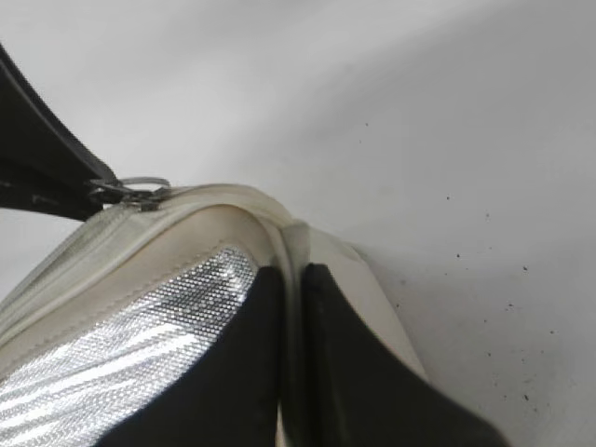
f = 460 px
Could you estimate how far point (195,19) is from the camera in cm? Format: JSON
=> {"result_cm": 28.8}
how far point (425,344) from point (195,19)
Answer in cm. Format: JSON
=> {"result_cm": 23.3}
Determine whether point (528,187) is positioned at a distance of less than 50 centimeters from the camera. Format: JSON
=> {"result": true}
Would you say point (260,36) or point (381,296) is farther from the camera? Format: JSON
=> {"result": "point (260,36)"}
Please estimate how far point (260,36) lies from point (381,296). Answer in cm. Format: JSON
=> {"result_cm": 16.6}
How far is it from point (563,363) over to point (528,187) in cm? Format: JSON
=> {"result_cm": 8.2}
